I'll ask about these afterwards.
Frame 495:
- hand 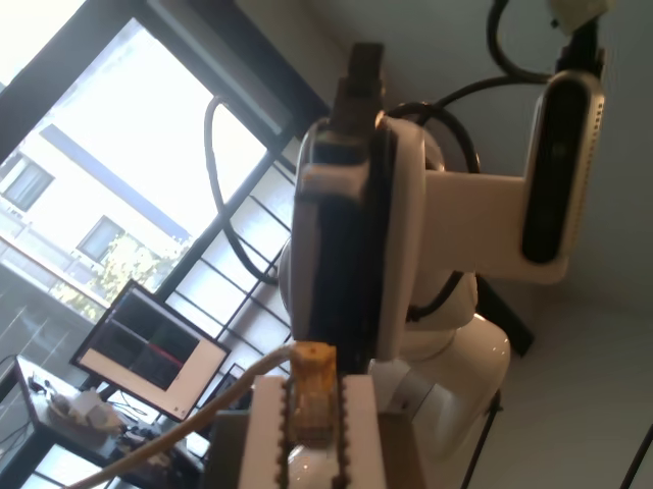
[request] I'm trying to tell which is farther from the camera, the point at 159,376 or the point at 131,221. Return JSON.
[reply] {"value": "point at 131,221"}
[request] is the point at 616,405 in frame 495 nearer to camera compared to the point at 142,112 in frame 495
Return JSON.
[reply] {"value": false}
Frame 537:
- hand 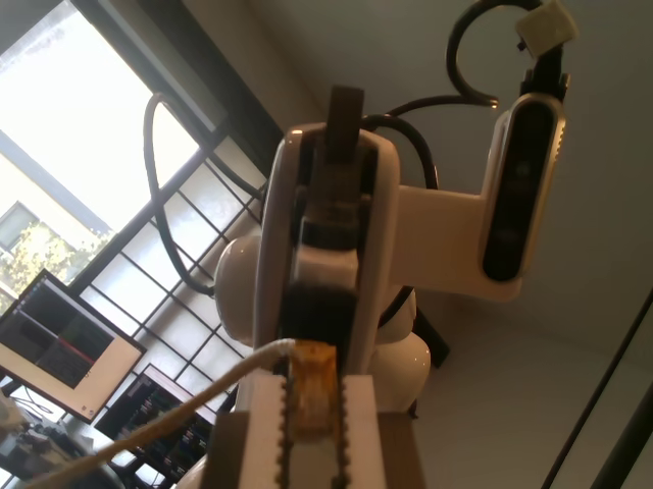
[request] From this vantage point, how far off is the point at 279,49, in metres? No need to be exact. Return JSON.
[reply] {"value_m": 2.4}
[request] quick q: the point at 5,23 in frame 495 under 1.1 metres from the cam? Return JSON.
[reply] {"value": false}
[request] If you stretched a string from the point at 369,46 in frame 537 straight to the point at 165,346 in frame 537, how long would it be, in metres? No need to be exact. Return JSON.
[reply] {"value_m": 1.4}
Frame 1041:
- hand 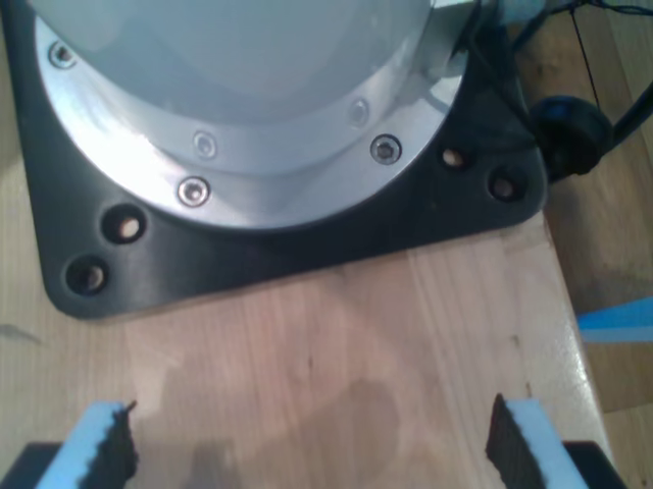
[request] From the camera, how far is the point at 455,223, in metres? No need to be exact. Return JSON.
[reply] {"value_m": 0.2}
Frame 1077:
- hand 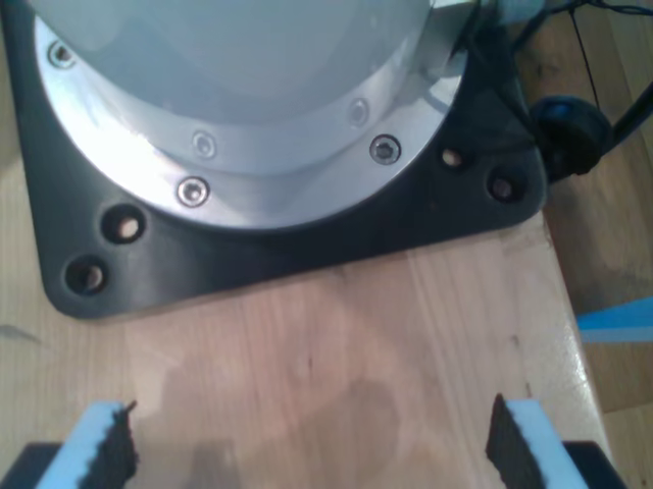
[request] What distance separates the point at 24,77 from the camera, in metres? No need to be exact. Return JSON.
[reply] {"value_m": 0.2}
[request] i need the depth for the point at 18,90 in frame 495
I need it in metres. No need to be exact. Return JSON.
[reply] {"value_m": 2.1}
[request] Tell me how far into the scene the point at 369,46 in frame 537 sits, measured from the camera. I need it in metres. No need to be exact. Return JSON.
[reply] {"value_m": 2.1}
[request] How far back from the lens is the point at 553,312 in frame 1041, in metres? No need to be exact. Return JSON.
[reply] {"value_m": 0.2}
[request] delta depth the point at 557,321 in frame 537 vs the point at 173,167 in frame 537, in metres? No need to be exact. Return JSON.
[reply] {"value_m": 0.6}
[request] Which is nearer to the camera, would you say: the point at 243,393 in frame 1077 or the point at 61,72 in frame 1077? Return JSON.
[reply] {"value": "point at 61,72 in frame 1077"}
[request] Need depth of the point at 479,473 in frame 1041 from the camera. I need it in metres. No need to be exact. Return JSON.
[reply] {"value_m": 0.2}
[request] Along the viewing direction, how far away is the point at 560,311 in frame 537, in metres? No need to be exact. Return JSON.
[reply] {"value_m": 3.0}
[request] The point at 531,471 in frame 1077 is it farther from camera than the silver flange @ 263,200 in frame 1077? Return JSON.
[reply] {"value": false}
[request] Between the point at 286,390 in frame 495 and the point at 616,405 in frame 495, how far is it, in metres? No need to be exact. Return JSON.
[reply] {"value_m": 3.1}
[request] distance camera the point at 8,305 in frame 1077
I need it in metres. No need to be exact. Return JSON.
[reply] {"value_m": 0.2}
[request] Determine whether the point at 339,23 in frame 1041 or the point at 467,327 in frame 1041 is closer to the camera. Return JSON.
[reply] {"value": "point at 339,23 in frame 1041"}
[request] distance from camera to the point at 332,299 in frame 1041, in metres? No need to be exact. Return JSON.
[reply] {"value_m": 0.2}
